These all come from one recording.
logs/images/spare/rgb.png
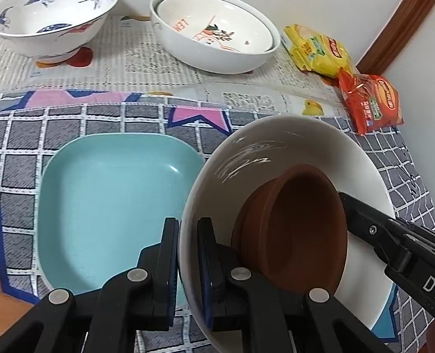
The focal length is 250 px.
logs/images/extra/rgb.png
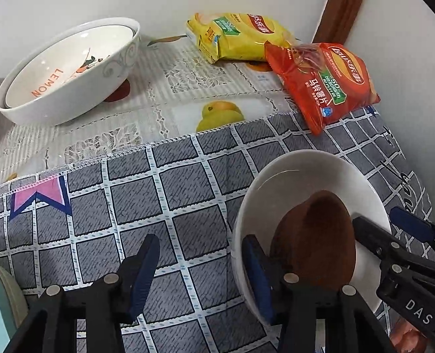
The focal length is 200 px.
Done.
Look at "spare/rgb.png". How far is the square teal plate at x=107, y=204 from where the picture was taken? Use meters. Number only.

0.203

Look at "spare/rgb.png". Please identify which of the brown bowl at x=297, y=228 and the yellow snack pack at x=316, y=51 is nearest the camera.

brown bowl

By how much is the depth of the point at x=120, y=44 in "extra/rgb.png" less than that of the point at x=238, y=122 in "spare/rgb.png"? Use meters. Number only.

0.107

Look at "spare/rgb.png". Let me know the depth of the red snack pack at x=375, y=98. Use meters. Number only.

0.392

